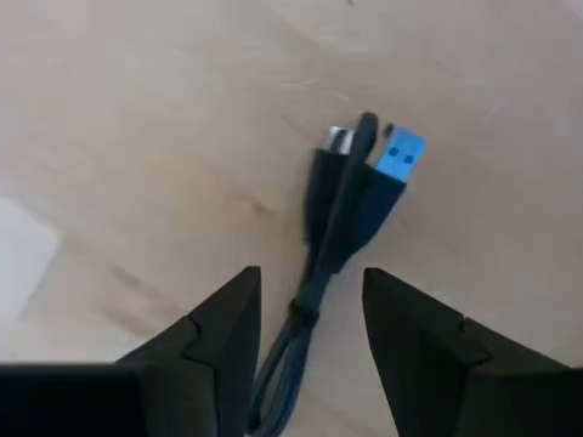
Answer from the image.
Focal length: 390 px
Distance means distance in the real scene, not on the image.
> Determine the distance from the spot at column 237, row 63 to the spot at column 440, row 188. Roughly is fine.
7 cm
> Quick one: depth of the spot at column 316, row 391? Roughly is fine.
14 cm
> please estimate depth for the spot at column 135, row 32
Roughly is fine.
11 cm
